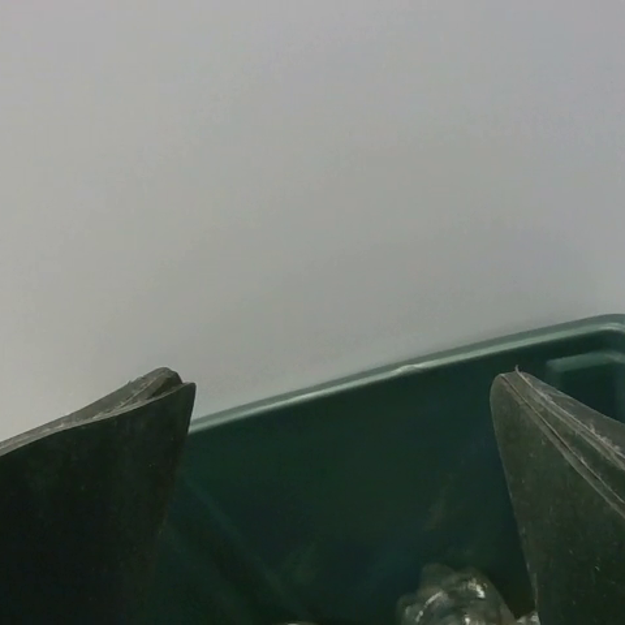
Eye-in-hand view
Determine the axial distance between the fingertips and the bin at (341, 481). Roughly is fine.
0.05m.

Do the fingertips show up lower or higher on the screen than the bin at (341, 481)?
Higher.

